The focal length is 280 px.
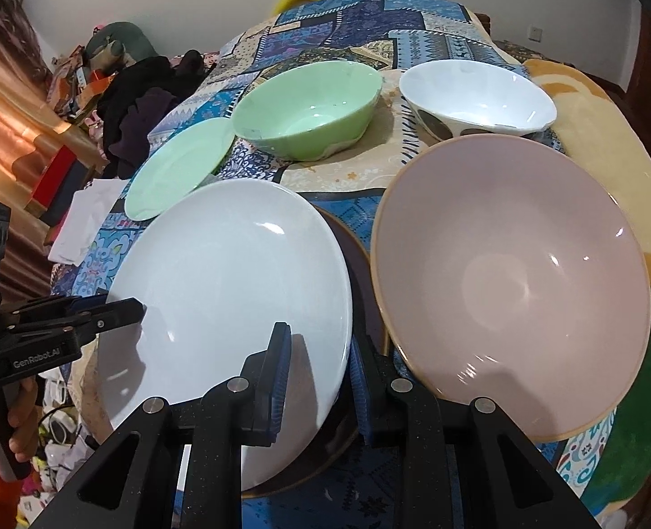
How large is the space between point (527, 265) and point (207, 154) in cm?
35.6

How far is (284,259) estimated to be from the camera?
5.49 inches

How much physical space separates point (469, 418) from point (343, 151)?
211mm

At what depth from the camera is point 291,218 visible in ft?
0.457

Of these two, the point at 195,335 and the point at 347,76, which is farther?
the point at 347,76

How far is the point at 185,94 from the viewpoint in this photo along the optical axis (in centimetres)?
58.1

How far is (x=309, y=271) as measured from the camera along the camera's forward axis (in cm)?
13.0

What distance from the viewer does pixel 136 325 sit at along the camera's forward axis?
16.5 centimetres

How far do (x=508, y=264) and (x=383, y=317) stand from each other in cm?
9.8

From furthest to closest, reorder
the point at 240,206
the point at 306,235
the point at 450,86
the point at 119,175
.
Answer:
1. the point at 119,175
2. the point at 450,86
3. the point at 240,206
4. the point at 306,235

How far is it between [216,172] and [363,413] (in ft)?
0.906

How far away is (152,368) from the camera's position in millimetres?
146

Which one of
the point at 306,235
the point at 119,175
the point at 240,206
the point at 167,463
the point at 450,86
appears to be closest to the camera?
the point at 167,463

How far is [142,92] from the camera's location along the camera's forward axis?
52.8cm

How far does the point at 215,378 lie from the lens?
0.436ft

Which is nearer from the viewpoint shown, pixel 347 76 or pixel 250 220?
pixel 250 220

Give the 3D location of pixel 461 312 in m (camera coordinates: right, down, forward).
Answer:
(0.072, 0.025, 0.133)

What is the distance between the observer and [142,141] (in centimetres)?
52.0

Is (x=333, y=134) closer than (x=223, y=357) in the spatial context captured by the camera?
No

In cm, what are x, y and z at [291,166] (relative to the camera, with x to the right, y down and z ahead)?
(-2.8, -8.2, 22.1)

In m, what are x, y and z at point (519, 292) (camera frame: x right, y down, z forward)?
(0.112, 0.016, 0.131)

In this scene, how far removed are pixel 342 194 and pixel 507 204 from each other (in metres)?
0.110

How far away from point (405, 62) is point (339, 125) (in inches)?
10.92
